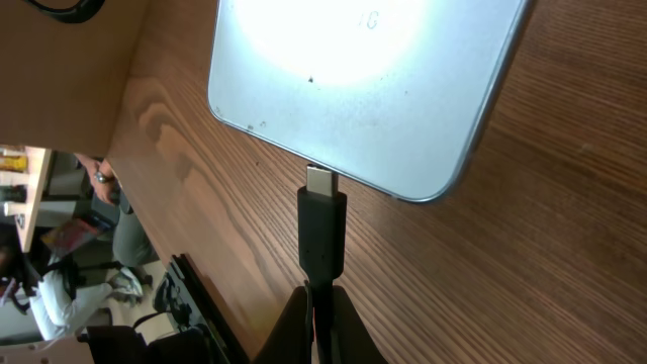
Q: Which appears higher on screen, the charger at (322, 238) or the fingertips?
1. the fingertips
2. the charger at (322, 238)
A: 2. the charger at (322, 238)
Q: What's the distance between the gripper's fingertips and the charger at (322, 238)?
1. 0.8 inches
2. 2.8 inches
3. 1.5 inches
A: 1. 0.8 inches
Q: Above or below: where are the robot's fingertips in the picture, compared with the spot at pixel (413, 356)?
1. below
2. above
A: 2. above
